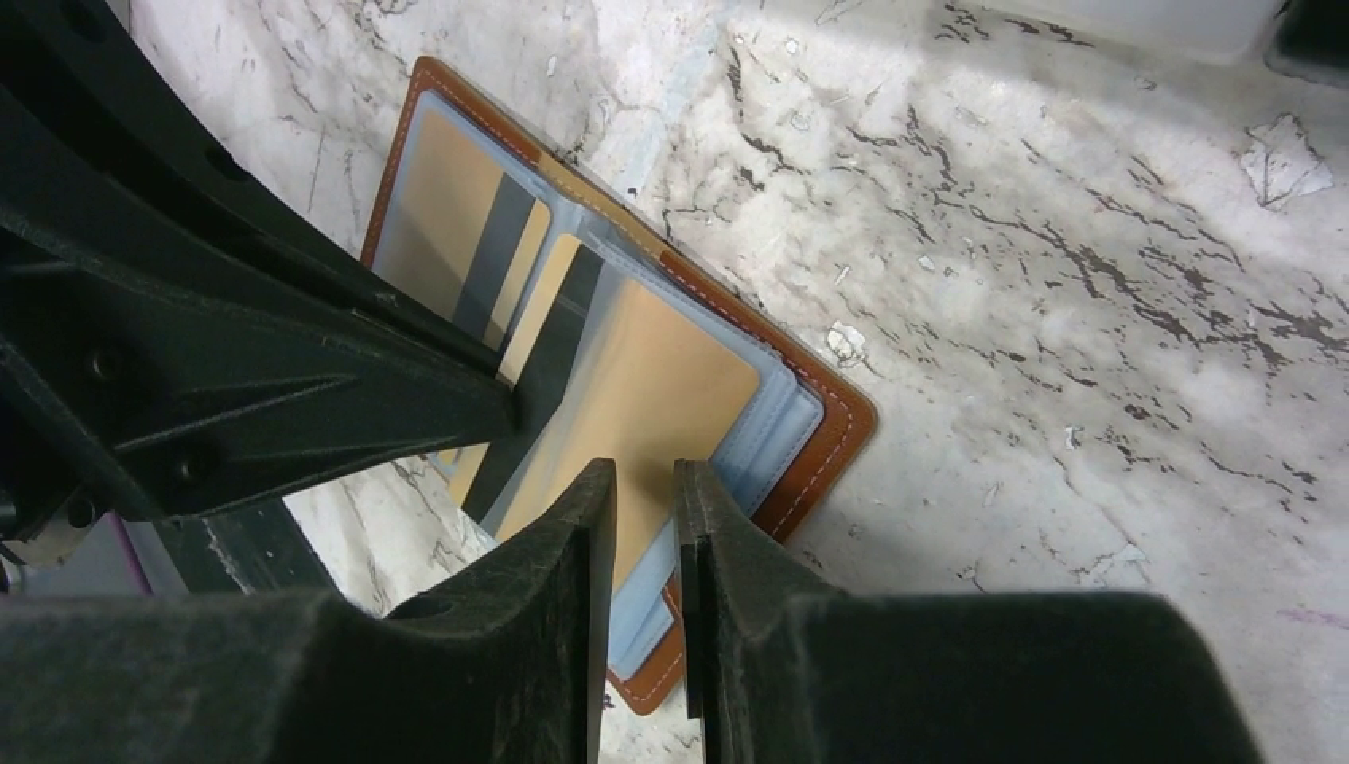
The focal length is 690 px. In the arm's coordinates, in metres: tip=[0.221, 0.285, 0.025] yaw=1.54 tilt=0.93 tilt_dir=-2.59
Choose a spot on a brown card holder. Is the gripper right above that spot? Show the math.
Brown card holder: pixel (845, 428)
Where the gripper would land: (669, 464)
Gap right in the image ≈ 0.040 m
Gap up in the image ≈ 0.012 m
Image right, in the arm's axes = (cos(yaw), sin(yaw)) = (cos(1.54), sin(1.54)) = (0.031, 1.000)
Image up, in the arm's axes = (-sin(yaw), cos(yaw)) = (-1.000, 0.031)
Move = gap right × image right + gap up × image up = 0.040 × (0.031, 1.000) + 0.012 × (-1.000, 0.031) = (-0.011, 0.040) m
New position = tip + move = (0.221, 0.285) + (-0.011, 0.040) = (0.210, 0.325) m
Length of the move = √((-0.011)² + 0.040²) = 0.041 m
Lined up (within 0.02 m)? 0.041 ≥ 0.02, so no
